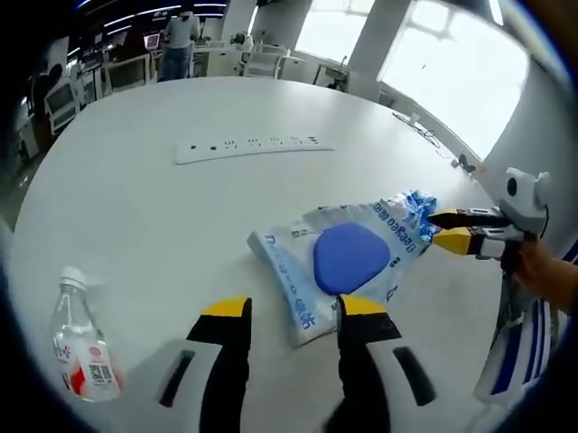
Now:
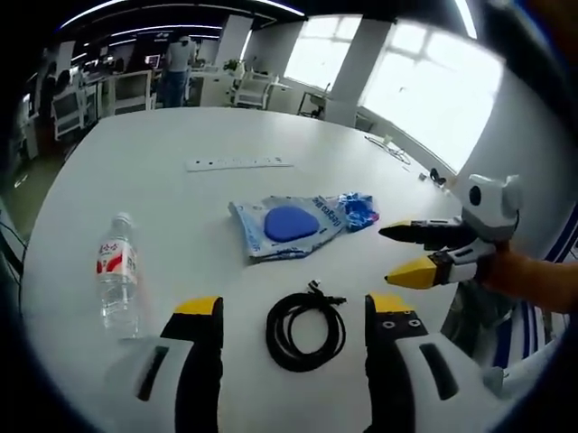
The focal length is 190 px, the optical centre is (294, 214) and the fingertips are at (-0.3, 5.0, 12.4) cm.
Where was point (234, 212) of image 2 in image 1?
[258, 252]
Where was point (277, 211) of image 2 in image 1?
[331, 234]
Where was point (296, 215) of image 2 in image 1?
[357, 237]
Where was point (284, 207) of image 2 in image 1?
[340, 227]
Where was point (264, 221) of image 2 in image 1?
[312, 256]
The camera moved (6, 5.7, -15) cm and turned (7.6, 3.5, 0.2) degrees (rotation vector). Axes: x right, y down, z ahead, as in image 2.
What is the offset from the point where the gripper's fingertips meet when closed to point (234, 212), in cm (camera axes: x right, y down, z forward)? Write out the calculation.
In image 1: (258, 252)
Lens distortion: small
Without the rotation = (258, 252) rotated by (-7.6, -3.5, -0.2) degrees = (244, 280)
Shift in y = 280 − 212 = 68 px
Pixels from centre = 280 − 214 = 66 px
Depth = (focal length × move down − pixels from centre × move ahead) ÷ shift = (190 × 5.7 − 66 × (-15)) ÷ 68 = (1083 − (-990)) ÷ 68 = 2073 ÷ 68 = 30.5 cm
Right of the camera ≈ -9.9 cm
Down from the camera ≈ -0.3 cm
Offset = (right, down, depth) − fingertips = (-9.9, -0.3, 30.5) − (-0.3, 5.0, 12.4) = (-9.6, -5.3, 18.1) cm
Is that point where the fingertips would close? no
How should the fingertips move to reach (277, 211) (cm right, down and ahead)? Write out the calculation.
In image 1: (331, 234)
Lens distortion: small
Without the rotation = (331, 234) rotated by (-7.6, -3.5, -0.2) degrees = (320, 260)
Shift in y = 260 − 211 = 49 px
Pixels from centre = 260 − 214 = 46 px
Depth = (focal length × move down − pixels from centre × move ahead) ÷ shift = (190 × 5.7 − 46 × (-15)) ÷ 49 = (1083 − (-690)) ÷ 49 = 1773 ÷ 49 = 36.2 cm
Right of the camera = (x − centre x) × depth ÷ focal length = (277 − 294) × 36.2 ÷ 190 = -3.2 cm
Down from the camera = (y − centre y) × depth ÷ focal length = (211 − 214) × 36.2 ÷ 190 = -0.6 cm
Offset = (right, down, depth) − fingertips = (-3.2, -0.6, 36.2) − (-0.3, 5.0, 12.4) = (-2.9, -5.6, 23.8) cm
Is that point where the fingertips would close? no
